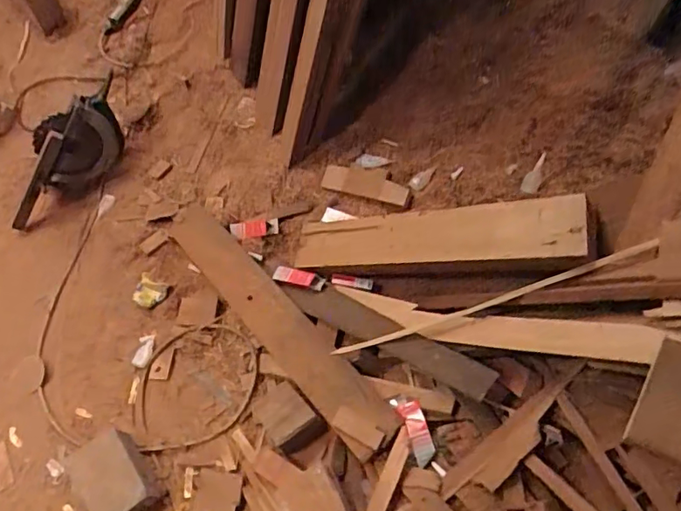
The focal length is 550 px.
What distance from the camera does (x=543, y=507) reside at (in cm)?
93.1

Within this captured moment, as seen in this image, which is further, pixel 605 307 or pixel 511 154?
pixel 511 154

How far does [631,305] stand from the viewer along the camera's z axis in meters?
0.883

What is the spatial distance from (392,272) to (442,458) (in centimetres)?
39.9

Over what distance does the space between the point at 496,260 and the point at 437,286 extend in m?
0.171

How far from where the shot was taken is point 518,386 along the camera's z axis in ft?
3.385

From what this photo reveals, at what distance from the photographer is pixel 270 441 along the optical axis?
1123 mm

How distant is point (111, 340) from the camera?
54.21 inches

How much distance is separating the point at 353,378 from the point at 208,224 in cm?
60.8

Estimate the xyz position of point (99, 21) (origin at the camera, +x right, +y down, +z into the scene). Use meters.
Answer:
(-0.941, -0.915, 2.147)

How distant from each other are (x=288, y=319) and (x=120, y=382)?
0.415 m

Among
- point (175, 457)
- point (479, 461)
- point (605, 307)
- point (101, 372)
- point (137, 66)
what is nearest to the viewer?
point (605, 307)

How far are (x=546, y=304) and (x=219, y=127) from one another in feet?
4.062

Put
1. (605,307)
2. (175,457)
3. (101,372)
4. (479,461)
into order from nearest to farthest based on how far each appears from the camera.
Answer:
(605,307)
(479,461)
(175,457)
(101,372)

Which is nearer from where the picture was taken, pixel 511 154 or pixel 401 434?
pixel 401 434

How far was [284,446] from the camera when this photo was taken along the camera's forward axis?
3.713 ft

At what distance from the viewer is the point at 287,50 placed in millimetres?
1628

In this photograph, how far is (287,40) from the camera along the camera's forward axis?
1.622 meters

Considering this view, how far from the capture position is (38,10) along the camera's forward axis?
207.8cm

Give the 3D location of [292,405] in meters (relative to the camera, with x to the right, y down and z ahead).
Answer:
(-0.100, 0.315, 1.150)

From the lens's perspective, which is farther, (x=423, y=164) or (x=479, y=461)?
(x=423, y=164)

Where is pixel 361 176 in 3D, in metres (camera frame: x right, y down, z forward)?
(0.056, -0.204, 1.428)

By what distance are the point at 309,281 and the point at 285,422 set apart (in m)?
0.335
